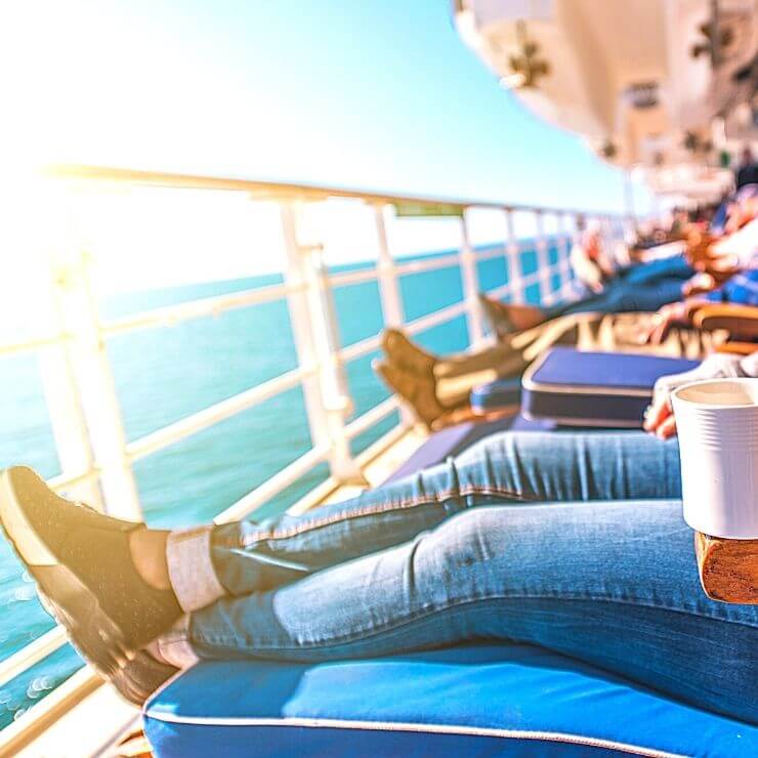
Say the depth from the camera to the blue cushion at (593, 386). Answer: Approx. 270 cm.
